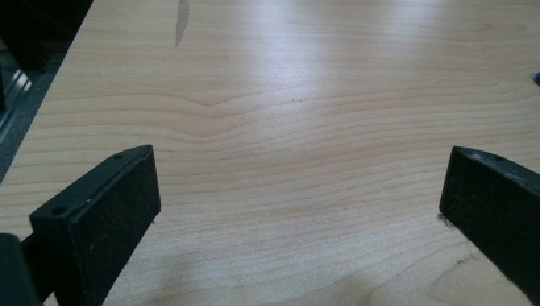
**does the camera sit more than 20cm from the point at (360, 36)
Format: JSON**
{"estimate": true}

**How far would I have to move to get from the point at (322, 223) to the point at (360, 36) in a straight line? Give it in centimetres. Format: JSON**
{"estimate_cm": 18.5}

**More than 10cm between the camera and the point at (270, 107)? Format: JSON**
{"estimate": true}

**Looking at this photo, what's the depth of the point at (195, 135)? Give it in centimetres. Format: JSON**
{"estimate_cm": 15.5}

